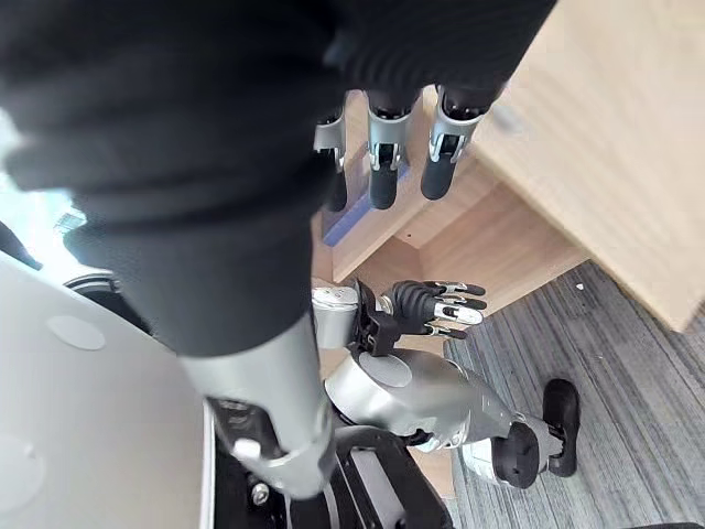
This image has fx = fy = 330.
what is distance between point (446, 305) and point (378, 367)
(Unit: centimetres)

Roughly 11.0 cm in a straight line.

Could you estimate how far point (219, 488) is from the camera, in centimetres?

I'd estimate 11.3 cm.

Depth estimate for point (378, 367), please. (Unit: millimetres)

It's 305 mm away.

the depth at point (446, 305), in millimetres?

Roughly 360 mm.

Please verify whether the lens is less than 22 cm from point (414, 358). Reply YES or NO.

NO

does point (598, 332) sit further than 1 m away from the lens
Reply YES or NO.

NO

